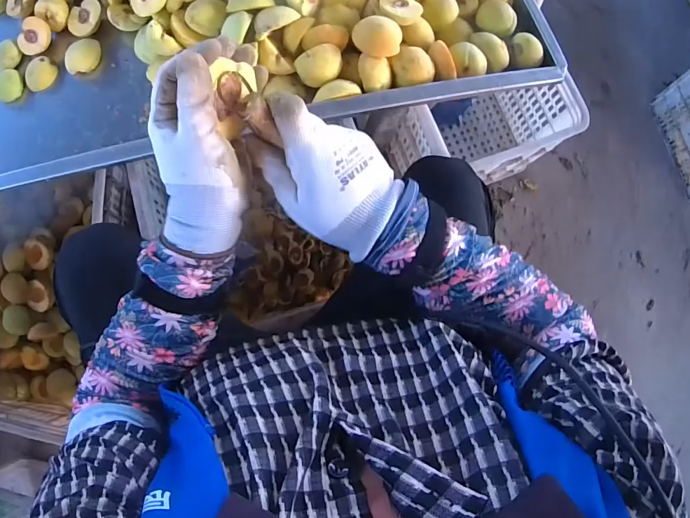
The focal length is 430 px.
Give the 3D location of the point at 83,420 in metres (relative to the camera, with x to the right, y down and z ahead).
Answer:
(-0.196, 0.139, 0.281)

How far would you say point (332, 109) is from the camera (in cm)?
45.8

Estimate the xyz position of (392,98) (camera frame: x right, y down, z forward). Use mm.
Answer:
(61, -182, 476)

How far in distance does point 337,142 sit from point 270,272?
1.433ft

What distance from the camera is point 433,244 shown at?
1.111 ft

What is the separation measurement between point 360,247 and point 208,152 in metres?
0.135

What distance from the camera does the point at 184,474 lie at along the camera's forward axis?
0.746 ft

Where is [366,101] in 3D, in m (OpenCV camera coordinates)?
(0.029, -0.176, 0.468)

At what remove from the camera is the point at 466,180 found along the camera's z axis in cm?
52.5

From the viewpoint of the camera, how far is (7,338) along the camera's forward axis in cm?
60.8

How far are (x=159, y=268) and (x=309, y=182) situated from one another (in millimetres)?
125

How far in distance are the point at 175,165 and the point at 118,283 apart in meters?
0.248

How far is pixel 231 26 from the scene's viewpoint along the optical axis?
17.62 inches

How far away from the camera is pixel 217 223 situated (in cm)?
29.4

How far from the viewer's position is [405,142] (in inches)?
32.09

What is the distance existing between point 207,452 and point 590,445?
0.233 meters

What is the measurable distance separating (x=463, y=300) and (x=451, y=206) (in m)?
0.174

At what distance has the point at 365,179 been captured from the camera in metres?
0.313
